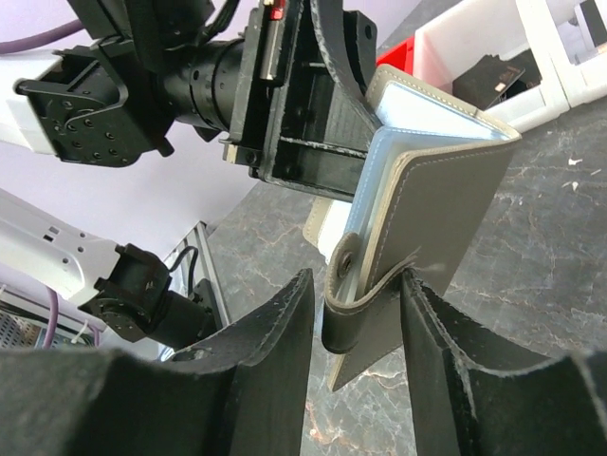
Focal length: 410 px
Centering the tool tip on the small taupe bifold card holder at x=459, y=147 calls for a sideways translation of 3 cm to the right.
